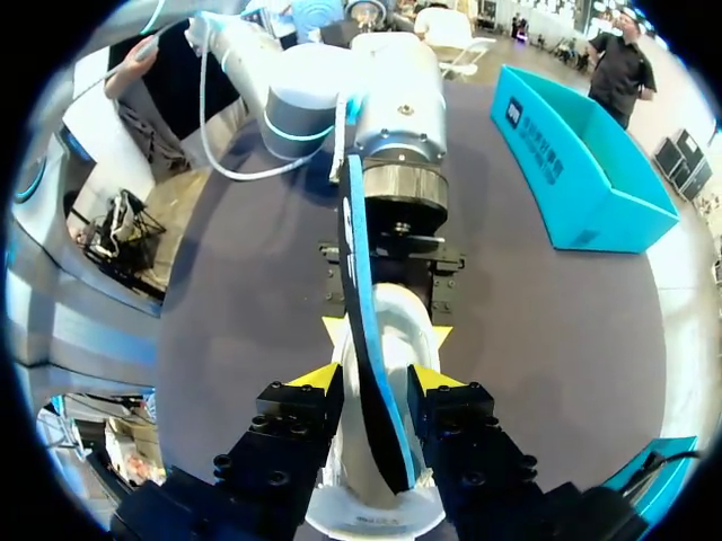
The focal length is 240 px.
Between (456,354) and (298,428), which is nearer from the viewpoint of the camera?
(298,428)

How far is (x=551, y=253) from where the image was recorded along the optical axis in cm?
27.6

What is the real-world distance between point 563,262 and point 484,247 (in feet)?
0.443

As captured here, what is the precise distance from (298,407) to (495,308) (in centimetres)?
24.9

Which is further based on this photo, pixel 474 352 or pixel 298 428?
pixel 474 352

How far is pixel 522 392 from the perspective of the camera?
8.43 inches

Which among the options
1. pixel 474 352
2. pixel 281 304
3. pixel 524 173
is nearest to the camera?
pixel 474 352

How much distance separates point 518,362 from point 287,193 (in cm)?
40.7

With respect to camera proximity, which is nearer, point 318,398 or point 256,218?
point 318,398

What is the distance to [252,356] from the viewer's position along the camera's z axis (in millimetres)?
254

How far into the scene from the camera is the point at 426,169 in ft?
0.458

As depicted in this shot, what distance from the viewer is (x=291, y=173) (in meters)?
0.367

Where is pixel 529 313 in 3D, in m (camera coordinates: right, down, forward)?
(0.189, 0.046, 0.249)

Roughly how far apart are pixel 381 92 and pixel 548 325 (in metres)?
0.330

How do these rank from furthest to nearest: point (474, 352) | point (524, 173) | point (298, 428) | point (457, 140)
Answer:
point (457, 140), point (524, 173), point (474, 352), point (298, 428)

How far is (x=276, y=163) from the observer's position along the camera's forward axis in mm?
383

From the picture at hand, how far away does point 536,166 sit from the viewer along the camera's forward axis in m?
0.287

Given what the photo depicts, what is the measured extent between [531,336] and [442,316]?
0.139 meters

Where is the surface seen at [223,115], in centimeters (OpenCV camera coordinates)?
(-52.4, -55.5, 54.4)

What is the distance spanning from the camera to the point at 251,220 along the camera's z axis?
334 mm

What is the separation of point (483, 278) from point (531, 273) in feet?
0.249

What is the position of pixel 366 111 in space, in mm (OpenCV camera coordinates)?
(-11, -168, 198)

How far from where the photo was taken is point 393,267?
28.2cm
